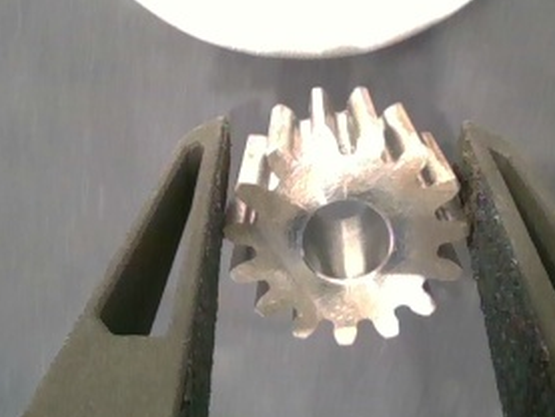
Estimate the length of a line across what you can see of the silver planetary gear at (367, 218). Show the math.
Actual span ≈ 4.0 cm
Edge pixels: (235, 195), (462, 236)
Span in pixels = sqrt((462 - 235)^2 + (236 - 195)^2) = 231 px
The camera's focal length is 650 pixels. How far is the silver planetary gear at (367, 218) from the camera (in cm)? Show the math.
Depth = focal length * actual span / span in pixels = 650 * 4.0 / 231 = 11.3 cm
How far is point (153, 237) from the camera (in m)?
0.093
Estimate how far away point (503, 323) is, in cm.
9.5
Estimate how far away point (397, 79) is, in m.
0.175
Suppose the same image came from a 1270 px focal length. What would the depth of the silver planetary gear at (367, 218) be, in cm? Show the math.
Depth = focal length * actual span / span in pixels = 1270 * 4.0 / 231 = 22.0 cm
